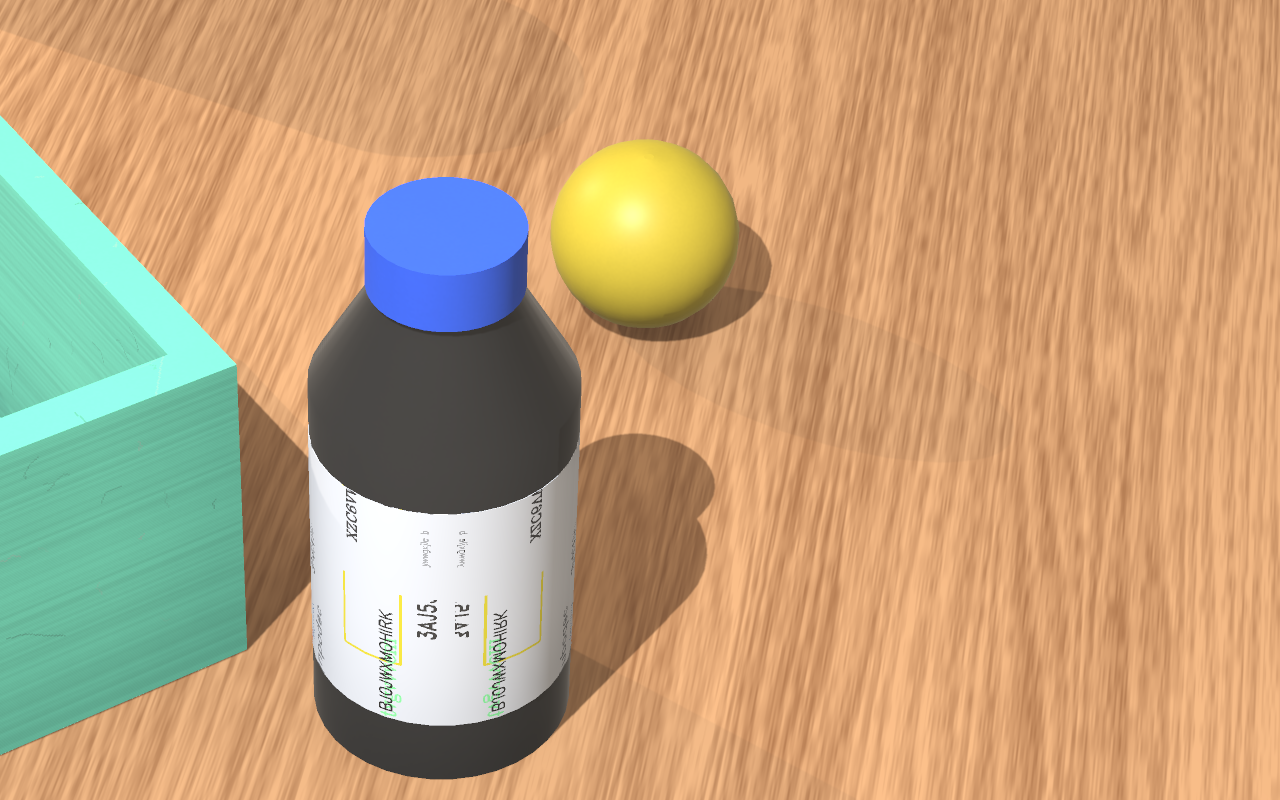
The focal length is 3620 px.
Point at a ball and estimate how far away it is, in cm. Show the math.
Pixel: (644, 233)
Endpoints: (596, 152), (692, 313)
Apparent size = sqrt((692 - 596)**2 + (313 - 152)**2) = 187 px
Real size ~ 4.2 cm
Depth = focal length * real size / apparent size = 3620 * 4.2 / 187 = 81.3 cm
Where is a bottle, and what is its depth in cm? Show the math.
Pixel: (443, 493)
Endpoints: (309, 478), (577, 478)
Apparent size = 577 - 309 = 268 px
Real size ~ 5.1 cm
Depth = focal length * real size / apparent size = 3620 * 5.1 / 268 = 68.9 cm
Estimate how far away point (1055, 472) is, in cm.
79.5
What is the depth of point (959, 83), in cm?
91.0
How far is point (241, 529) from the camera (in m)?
0.720
